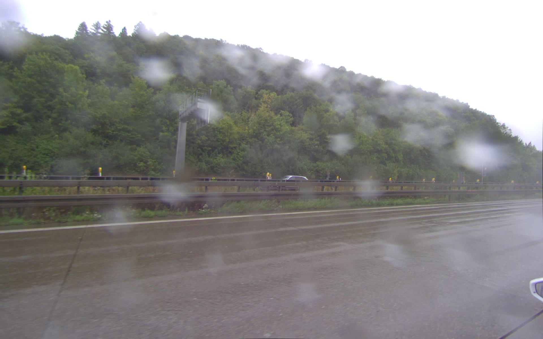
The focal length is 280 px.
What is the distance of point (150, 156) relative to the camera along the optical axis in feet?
109

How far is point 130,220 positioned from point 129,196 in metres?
1.57

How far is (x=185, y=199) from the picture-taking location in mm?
9920

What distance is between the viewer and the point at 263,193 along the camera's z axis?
12.3 meters

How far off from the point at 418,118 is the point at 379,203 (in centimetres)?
5725

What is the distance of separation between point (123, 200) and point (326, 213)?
8.25 meters

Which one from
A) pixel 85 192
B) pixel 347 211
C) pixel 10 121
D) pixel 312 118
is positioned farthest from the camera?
pixel 312 118

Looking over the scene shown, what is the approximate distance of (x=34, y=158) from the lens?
2681cm

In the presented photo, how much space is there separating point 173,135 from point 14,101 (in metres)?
15.4

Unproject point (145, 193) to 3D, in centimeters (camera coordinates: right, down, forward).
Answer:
(-459, 75, 997)

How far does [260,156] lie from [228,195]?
30.1 meters

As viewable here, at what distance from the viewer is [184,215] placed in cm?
954

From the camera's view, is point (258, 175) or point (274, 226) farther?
point (258, 175)

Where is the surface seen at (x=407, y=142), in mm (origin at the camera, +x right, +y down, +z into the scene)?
(28420, -5925, 59211)

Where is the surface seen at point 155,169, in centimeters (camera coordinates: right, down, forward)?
(-1366, -28, 3229)

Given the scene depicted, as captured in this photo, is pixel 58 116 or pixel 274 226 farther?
pixel 58 116

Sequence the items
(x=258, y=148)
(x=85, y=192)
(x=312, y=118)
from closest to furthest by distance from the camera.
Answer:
(x=85, y=192)
(x=258, y=148)
(x=312, y=118)

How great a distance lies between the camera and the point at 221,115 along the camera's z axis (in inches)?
1962

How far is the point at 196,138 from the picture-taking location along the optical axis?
3674cm

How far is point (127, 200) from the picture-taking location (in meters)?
8.88

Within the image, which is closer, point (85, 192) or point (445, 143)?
point (85, 192)

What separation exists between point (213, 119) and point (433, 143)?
50284 mm

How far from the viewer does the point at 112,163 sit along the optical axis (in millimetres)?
30298
